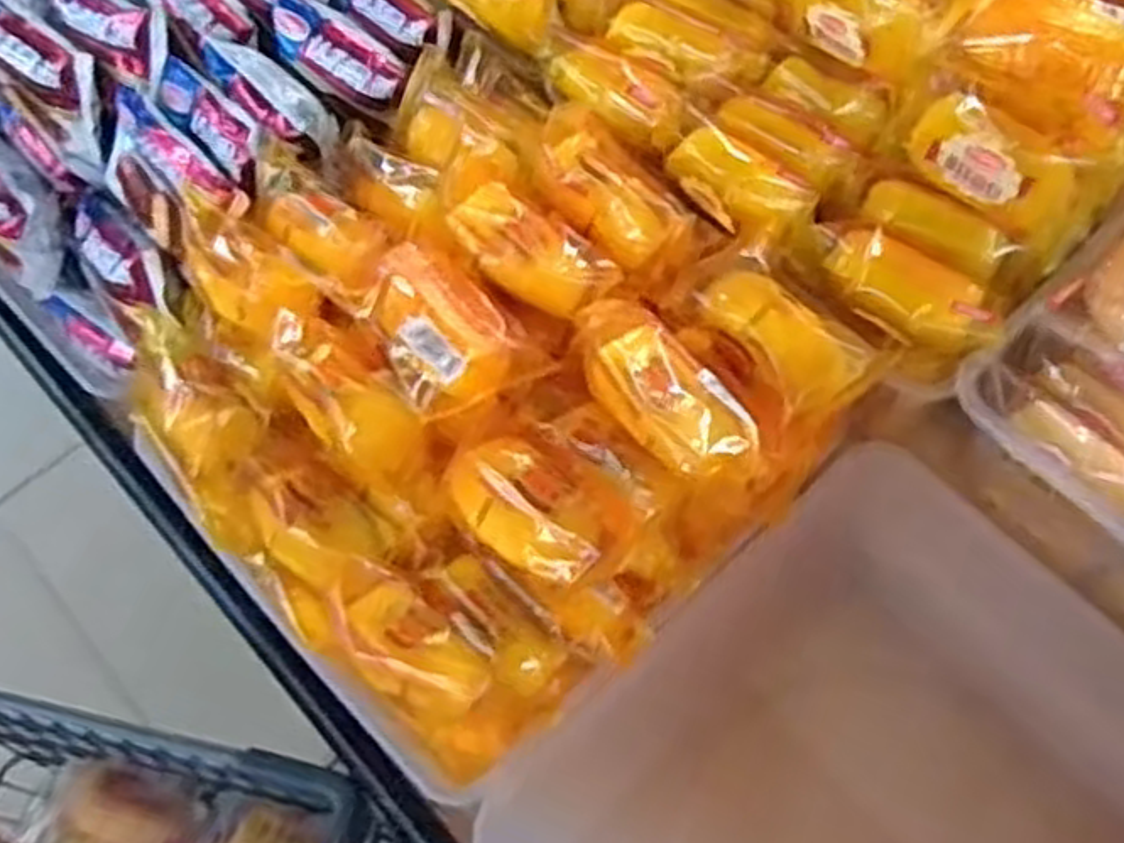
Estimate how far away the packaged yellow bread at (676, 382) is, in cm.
48.1
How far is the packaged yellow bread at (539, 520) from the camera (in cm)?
50.3
